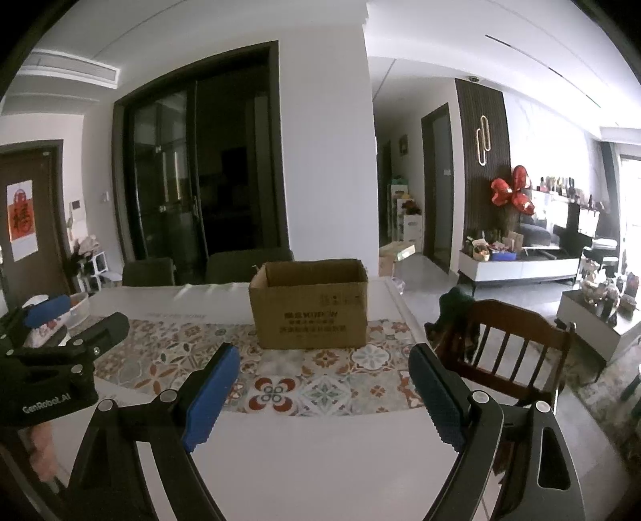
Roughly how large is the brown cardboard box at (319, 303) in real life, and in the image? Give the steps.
Real size ~ 22.6 cm
Opposite edges: (251, 306), (366, 302)
Size in the image = sqrt((366 - 251)**2 + (306 - 302)**2) = 115 px
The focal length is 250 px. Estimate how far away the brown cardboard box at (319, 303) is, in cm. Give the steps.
Depth = focal length * real size / size in the image = 250 * 22.6 / 115 = 49.1 cm
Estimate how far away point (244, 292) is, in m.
0.818
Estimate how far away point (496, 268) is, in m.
2.008
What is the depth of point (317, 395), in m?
0.391
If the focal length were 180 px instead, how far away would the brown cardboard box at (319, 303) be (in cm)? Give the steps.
Depth = focal length * real size / size in the image = 180 * 22.6 / 115 = 35.4 cm
